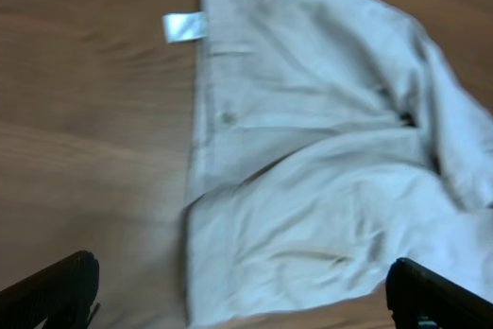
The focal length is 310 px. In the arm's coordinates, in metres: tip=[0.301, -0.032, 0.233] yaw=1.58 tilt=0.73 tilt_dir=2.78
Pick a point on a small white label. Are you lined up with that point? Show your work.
Small white label: pixel (185, 26)
Where the gripper would land, going straight down: (171, 239)
Error right in the picture ≈ 0.001 m
Error up in the picture ≈ 0.251 m
Picture right, in the arm's axes = (cos(yaw), sin(yaw)) = (cos(1.58), sin(1.58)) = (-0.009, 1.000)
Picture up, in the arm's axes = (-sin(yaw), cos(yaw)) = (-1.000, -0.009)
Move = error right × picture right + error up × picture up = 0.001 × (-0.009, 1.000) + 0.251 × (-1.000, -0.009) = (-0.251, -0.001) m
Target = tip + move = (0.301, -0.032) + (-0.251, -0.001) = (0.050, -0.033) m
Distance to move = √((-0.251)² + (-0.001)²) = 0.251 m
Lined up (within 0.02 m)? 0.251 ≥ 0.02, so no
